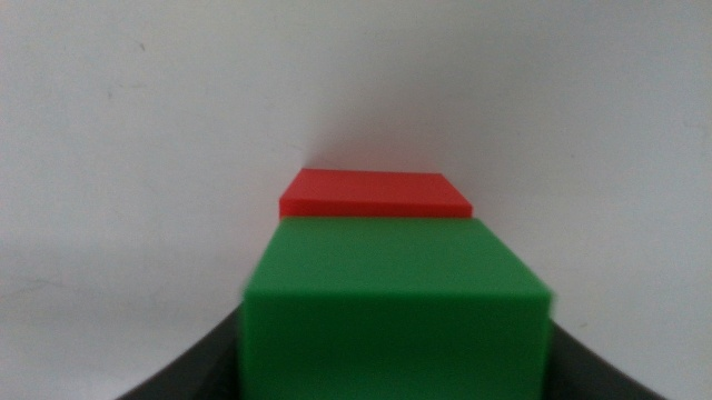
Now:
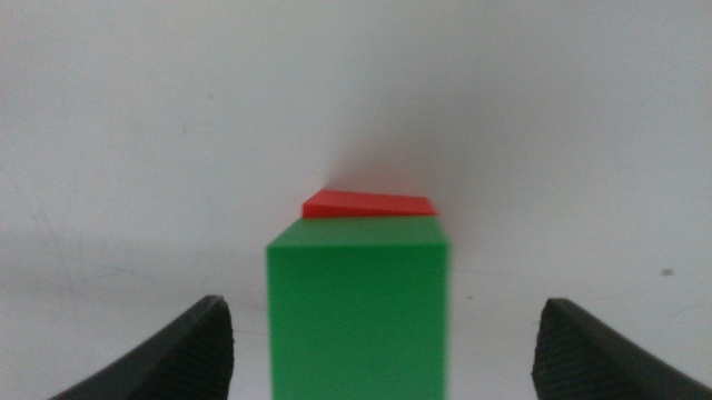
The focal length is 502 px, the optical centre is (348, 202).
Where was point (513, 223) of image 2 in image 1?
[552, 202]
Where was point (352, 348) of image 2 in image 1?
out of view
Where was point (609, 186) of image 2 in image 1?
[674, 149]
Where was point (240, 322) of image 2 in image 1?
hidden
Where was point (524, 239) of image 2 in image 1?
[566, 221]
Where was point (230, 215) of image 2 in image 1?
[183, 205]
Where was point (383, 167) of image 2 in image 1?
[382, 135]
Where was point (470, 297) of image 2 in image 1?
hidden
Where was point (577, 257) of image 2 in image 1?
[632, 241]
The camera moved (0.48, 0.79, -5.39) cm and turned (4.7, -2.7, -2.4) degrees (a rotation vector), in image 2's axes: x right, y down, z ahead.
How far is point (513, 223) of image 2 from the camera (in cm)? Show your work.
Match in image 1: (552, 202)
Lens distortion: small
Corrected for the turn = (552, 202) rotated by (-4.7, 2.7, 2.4) degrees = (580, 253)
Shift in x = 580 - 513 = 67 px
Pixels from centre = 580 - 348 = 232 px
Depth = (focal length × move right - pixels from centre × move ahead) / shift = (502 × 0.48 - 232 × (-5.39)) / 67 = (240.96 - (-1250.48)) / 67 = 1491.44 / 67 = 22.3 cm
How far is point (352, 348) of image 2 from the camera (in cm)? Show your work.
Match in image 1: out of view, so can't triangulate
Estimated depth ≈ 13.7 cm
